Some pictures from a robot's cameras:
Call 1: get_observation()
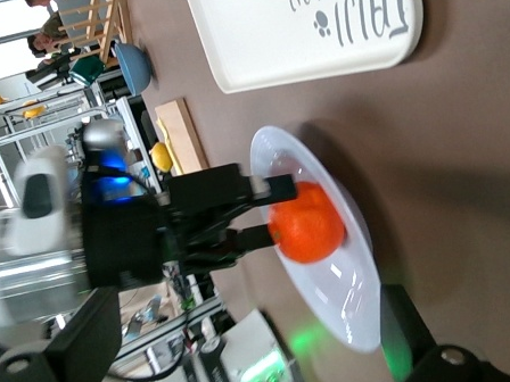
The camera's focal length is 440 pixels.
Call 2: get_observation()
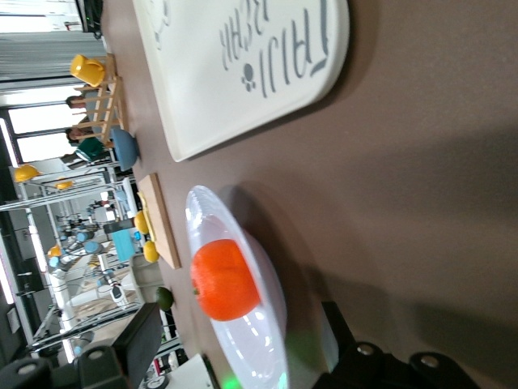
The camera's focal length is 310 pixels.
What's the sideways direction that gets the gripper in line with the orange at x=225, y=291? Left.
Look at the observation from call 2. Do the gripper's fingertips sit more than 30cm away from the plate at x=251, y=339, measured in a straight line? Nope.
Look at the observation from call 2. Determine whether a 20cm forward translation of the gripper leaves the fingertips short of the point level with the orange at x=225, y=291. Nope.
